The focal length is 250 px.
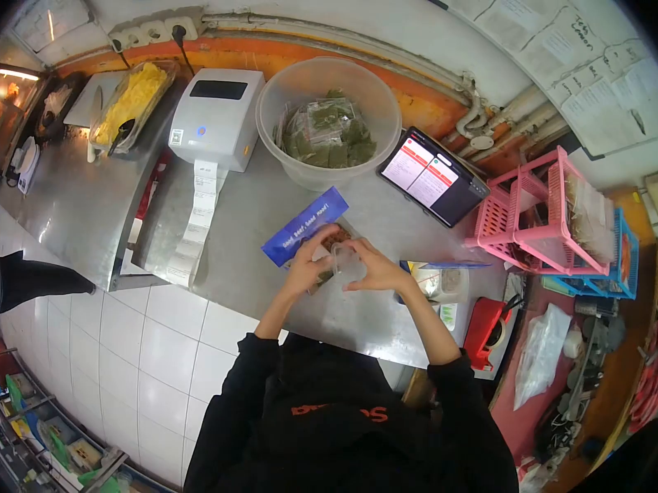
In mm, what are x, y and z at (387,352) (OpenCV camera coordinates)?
(150, 265, 587)

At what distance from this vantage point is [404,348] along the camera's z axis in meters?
0.595

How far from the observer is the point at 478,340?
1.984ft

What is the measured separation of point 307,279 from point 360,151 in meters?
0.309

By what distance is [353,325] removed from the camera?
589 millimetres

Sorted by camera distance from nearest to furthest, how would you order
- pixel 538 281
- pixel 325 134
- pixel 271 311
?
pixel 271 311 → pixel 325 134 → pixel 538 281

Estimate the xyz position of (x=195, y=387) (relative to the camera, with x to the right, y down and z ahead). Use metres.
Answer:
(-0.836, 0.887, 1.252)

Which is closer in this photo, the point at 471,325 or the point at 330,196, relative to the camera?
the point at 330,196

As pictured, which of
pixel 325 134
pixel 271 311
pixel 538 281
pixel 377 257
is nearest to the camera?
pixel 271 311

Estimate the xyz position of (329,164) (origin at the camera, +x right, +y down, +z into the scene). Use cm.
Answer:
(0.1, -17.3, 51.3)

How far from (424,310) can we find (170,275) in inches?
21.29

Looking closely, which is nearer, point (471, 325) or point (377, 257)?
point (377, 257)

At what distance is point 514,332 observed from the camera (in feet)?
2.017

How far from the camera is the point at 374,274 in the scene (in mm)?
441

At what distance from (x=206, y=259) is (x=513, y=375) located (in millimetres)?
976

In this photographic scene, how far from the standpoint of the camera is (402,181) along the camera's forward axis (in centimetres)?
60.8

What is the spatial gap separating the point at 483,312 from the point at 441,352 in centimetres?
37.1

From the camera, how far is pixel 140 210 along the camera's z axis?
0.703 m

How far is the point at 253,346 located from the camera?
37.3 cm

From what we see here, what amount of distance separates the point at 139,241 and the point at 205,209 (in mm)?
223

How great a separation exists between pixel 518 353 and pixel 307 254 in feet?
2.443

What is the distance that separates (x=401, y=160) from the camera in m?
0.569

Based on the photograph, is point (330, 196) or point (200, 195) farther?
point (200, 195)
